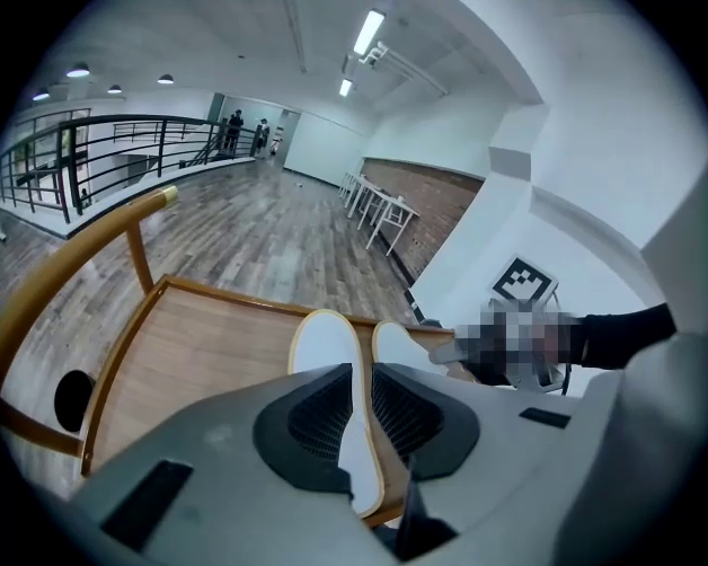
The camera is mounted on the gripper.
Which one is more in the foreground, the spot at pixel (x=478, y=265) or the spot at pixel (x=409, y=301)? spot at pixel (x=478, y=265)
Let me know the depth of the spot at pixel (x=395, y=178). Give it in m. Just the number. 2.98
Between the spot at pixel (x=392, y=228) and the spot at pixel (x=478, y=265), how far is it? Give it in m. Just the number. 1.83
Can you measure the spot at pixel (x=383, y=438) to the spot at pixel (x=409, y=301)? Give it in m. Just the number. 1.67
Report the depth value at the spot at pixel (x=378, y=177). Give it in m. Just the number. 3.76
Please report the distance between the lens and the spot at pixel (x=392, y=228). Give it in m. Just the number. 2.76
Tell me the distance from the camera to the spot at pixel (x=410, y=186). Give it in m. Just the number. 2.46
